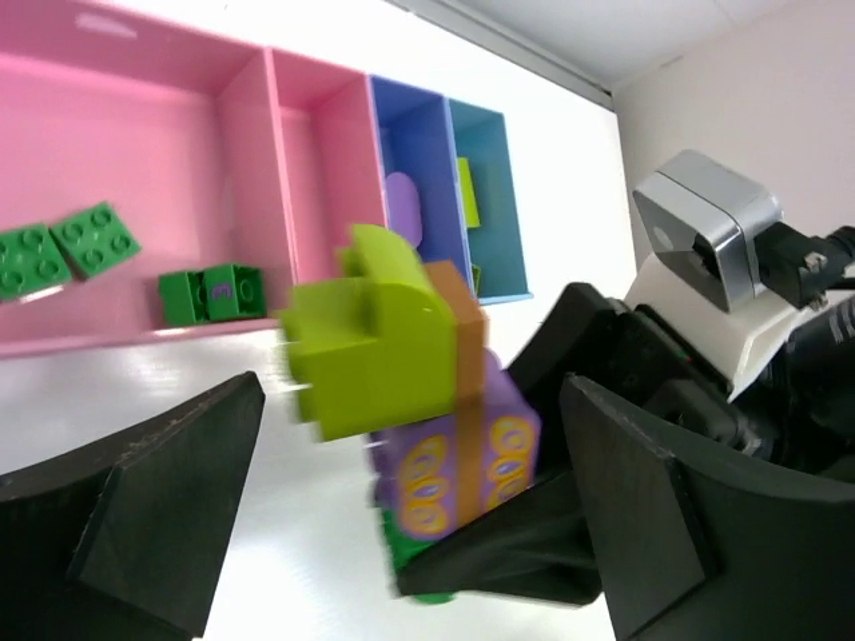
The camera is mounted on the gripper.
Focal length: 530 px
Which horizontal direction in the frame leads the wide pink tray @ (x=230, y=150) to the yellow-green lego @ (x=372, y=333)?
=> right
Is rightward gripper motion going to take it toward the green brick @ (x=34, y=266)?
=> nope
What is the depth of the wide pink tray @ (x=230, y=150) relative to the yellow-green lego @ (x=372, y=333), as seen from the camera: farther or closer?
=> farther
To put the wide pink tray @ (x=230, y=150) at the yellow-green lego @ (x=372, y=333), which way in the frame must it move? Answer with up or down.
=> down
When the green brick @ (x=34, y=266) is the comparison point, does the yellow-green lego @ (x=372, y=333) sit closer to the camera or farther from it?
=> closer
